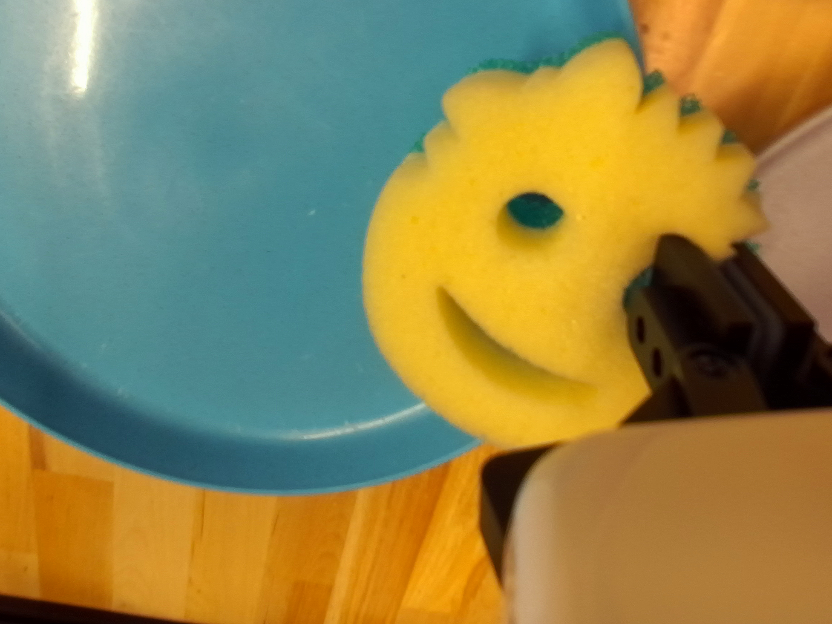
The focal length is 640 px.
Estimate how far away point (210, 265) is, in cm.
23.0
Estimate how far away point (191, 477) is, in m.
0.251
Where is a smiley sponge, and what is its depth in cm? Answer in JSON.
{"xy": [567, 169], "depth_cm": 14.3}
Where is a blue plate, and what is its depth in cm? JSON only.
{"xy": [143, 128], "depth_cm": 20.7}
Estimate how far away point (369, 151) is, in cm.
21.0
